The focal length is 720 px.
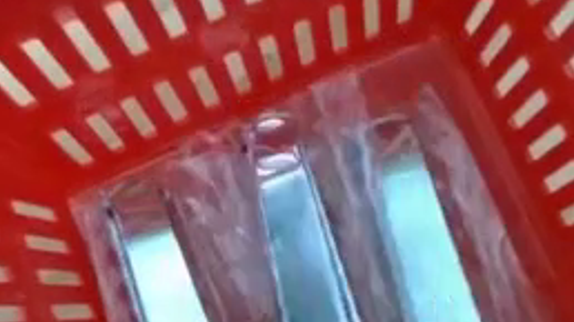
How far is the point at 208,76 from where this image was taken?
0.137 meters

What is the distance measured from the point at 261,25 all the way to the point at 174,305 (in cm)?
5.4

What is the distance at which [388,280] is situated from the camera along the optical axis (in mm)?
133

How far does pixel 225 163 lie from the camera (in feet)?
0.474

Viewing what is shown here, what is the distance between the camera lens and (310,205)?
13.9 cm

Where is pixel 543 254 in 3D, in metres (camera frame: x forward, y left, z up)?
(0.139, -0.050, -0.018)

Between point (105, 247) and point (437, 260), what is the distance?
0.210ft

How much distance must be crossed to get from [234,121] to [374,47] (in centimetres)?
3.2

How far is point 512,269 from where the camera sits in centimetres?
13.8

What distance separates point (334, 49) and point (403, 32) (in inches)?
0.57

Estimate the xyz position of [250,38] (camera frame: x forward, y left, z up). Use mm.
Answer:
(132, 7, 22)

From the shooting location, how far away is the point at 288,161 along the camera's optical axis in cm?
14.2

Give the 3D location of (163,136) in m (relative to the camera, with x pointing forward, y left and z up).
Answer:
(0.145, 0.025, 0.005)

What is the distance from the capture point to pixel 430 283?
132 mm

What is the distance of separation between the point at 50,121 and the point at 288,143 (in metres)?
0.045

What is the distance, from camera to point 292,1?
0.422ft

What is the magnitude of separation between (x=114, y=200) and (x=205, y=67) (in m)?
0.033

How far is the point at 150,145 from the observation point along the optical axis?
14.5cm
